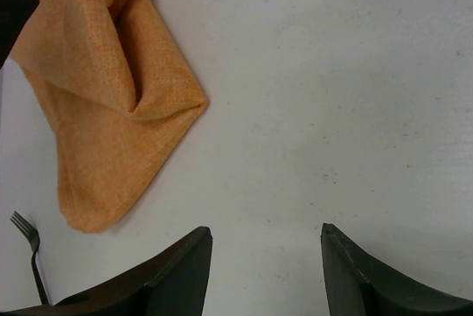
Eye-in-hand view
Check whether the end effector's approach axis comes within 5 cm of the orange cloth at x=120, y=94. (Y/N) N.
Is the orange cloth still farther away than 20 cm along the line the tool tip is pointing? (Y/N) N.
